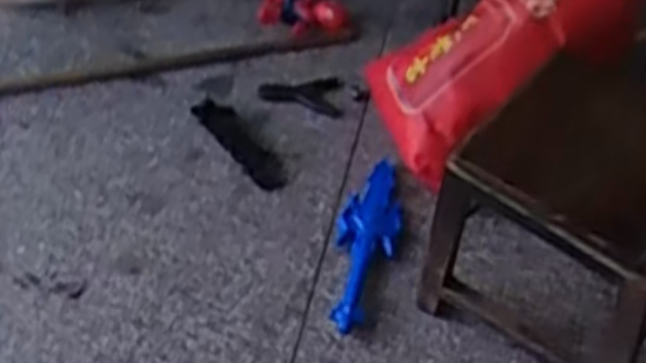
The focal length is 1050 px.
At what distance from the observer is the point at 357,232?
1617 millimetres

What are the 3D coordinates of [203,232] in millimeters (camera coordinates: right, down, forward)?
(-188, 80, 1662)

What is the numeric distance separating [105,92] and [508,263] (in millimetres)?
760

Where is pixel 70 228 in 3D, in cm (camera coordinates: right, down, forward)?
(-39.6, 7.4, 164.3)

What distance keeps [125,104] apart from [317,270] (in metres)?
0.48

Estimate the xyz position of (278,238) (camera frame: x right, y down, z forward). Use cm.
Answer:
(-6.9, 9.1, 165.5)

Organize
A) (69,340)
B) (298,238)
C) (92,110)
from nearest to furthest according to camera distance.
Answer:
(69,340) < (298,238) < (92,110)

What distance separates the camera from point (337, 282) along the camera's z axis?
1.59 metres

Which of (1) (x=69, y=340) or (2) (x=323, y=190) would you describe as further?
(2) (x=323, y=190)

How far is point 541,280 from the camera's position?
1610mm

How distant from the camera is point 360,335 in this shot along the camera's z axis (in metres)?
1.52

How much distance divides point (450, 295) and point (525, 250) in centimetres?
19.3

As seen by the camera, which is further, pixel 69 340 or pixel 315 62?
pixel 315 62

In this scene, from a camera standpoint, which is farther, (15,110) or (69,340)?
(15,110)

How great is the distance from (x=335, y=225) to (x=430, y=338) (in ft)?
0.80

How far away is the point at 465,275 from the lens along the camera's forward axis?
163.0cm

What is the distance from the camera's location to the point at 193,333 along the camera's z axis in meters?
1.53

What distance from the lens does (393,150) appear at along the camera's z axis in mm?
1656

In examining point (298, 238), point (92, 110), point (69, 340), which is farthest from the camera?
point (92, 110)

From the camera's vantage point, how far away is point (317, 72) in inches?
75.47

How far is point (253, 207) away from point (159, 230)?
0.16 meters

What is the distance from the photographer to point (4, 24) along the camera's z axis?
1927 millimetres

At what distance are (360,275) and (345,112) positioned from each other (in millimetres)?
378
